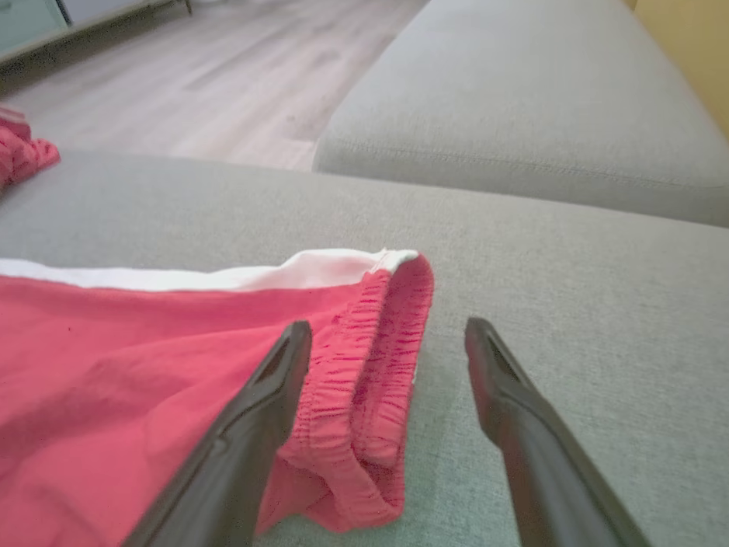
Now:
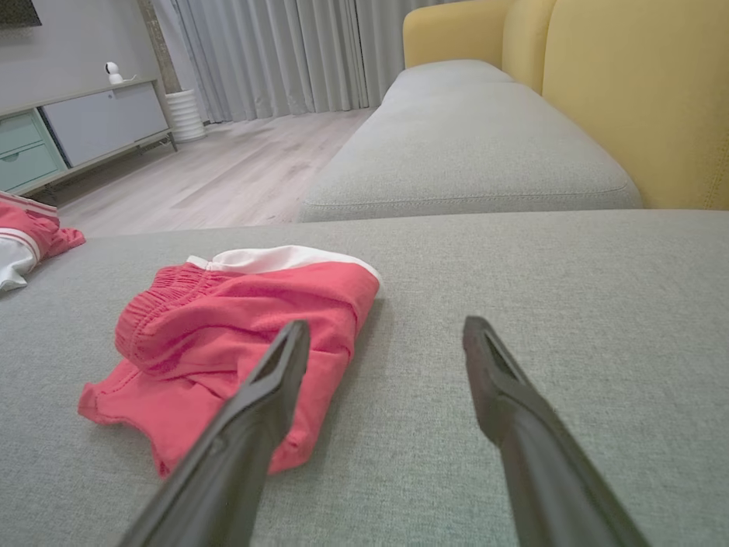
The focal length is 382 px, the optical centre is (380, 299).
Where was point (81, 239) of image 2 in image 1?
[54, 157]
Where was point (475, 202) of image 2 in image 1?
[544, 172]
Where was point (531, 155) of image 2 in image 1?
[626, 117]
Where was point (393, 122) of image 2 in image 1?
[451, 28]
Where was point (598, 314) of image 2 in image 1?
[718, 454]
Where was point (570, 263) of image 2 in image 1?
[682, 341]
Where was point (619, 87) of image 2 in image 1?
out of view
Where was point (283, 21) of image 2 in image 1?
out of view
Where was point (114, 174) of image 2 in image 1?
[120, 36]
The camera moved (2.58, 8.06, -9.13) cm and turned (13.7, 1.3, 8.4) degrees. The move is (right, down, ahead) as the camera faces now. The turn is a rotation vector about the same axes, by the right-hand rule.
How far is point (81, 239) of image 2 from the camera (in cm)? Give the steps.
Match in image 1: (54, 157)
Lens distortion: too large to triangulate
Depth ~ 51.8 cm
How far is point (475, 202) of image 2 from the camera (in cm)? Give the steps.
Match in image 1: (544, 172)
Lens distortion: small
Corrected for the turn = (544, 172) rotated by (-13.7, -1.3, -8.4) degrees = (513, 248)
Shift in y = 248 - 202 = 46 px
Pixels from centre = 248 - 299 = -51 px
Depth = (focal length * move down - pixels from centre * move ahead) / shift = (382 * 8.06 - (-51) * (-9.13)) / 46 = (3078.92 - 465.63) / 46 = 2613.29 / 46 = 56.8 cm
